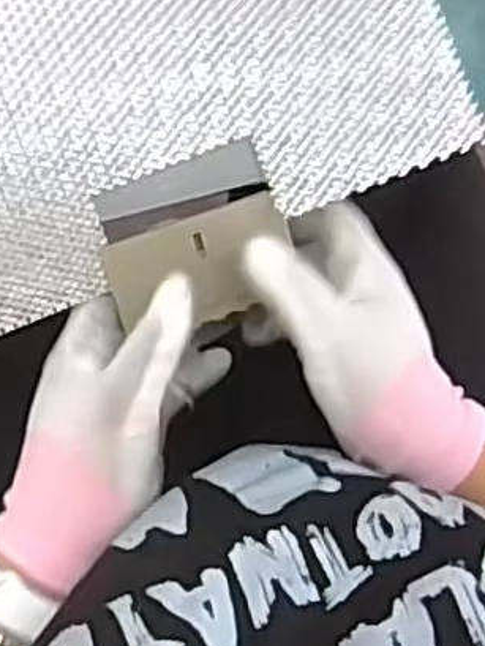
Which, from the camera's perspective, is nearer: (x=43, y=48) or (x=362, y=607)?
(x=362, y=607)

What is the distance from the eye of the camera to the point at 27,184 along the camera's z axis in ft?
1.329

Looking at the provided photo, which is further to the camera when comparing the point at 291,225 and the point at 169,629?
the point at 291,225

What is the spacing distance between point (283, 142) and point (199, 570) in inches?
7.43

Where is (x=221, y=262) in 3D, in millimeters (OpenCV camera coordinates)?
(-9, -27, 424)

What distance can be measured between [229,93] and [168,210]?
0.059 metres

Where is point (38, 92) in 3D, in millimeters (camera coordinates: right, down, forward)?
(-88, -100, 403)

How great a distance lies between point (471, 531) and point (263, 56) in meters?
0.221

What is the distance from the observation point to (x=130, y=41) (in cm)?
40.7

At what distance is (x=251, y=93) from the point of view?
41.7cm

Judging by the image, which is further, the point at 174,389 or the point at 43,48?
the point at 174,389

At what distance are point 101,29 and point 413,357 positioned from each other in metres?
0.199

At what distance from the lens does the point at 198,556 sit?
34.4 centimetres

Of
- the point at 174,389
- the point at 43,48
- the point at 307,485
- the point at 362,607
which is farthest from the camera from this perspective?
the point at 174,389

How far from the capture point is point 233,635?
1.027 ft

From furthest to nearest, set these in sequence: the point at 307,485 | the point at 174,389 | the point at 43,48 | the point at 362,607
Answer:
the point at 174,389, the point at 43,48, the point at 307,485, the point at 362,607

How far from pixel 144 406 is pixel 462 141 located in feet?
0.602

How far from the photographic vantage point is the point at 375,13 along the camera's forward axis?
0.424 meters

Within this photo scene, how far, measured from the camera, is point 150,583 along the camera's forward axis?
33.6 cm

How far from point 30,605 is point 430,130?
26.2cm

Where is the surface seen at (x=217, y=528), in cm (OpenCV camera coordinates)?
(-1.0, 7.6, 36.0)

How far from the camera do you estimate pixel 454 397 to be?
1.406 feet

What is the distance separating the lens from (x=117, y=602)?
1.070 ft
